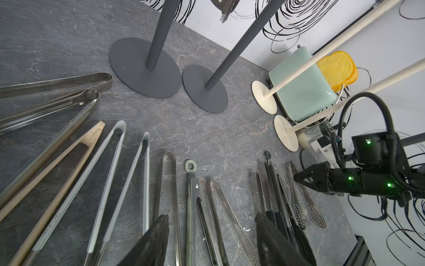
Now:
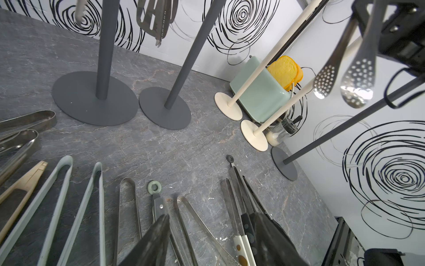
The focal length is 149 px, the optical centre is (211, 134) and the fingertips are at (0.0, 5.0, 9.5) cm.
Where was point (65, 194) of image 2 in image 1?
[118, 156]
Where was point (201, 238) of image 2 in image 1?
[227, 223]
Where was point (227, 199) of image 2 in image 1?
[254, 192]
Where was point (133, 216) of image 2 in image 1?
[171, 189]
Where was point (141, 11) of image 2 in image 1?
out of view
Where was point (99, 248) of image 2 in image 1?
[142, 211]
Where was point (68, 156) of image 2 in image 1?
[122, 121]
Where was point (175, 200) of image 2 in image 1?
[208, 183]
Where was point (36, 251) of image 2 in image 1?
[94, 201]
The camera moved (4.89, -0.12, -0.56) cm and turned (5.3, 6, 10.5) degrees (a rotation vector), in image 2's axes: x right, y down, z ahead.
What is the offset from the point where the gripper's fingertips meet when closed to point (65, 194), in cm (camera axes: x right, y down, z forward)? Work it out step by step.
In image 1: (118, 156)
Lens distortion: small
With the camera's turn undone = (118, 156) rotated by (-5.3, -6, -10.5) degrees = (100, 192)
Shift in x = 100 − 65 = 35 px
Pixels from centre = 100 − 211 = -111 px
Depth = (focal length × move right − pixels from centre × move ahead) / shift = (149 × 4.89 − (-111) × (-0.56)) / 35 = (728.61 − 62.16) / 35 = 666.45 / 35 = 19.0 cm
Right of the camera ≈ -18.6 cm
Down from the camera ≈ 7.2 cm
From the fingertips = (right, down, depth) − fingertips = (-18.6, 7.2, 19.0) − (0.0, 5.0, 9.5) = (-18.6, 2.2, 9.5) cm
If I closed now, would that point be between the fingertips? no
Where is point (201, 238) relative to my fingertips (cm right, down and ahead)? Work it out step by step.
In image 1: (227, 223)
Lens distortion: small
With the camera's turn undone = (227, 223) rotated by (-5.3, -6, -10.5) degrees = (230, 238)
Shift in x = 230 − 201 = 29 px
Pixels from centre = 230 − 211 = 19 px
Depth = (focal length × move right − pixels from centre × move ahead) / shift = (149 × 4.89 − 19 × (-0.56)) / 29 = (728.61 − (-10.64)) / 29 = 739.25 / 29 = 25.5 cm
Right of the camera ≈ -1.7 cm
Down from the camera ≈ 16.6 cm
From the fingertips = (right, down, depth) − fingertips = (-1.7, 16.6, 25.5) − (0.0, 5.0, 9.5) = (-1.7, 11.6, 16.0) cm
If I closed now, would that point be between the fingertips? no
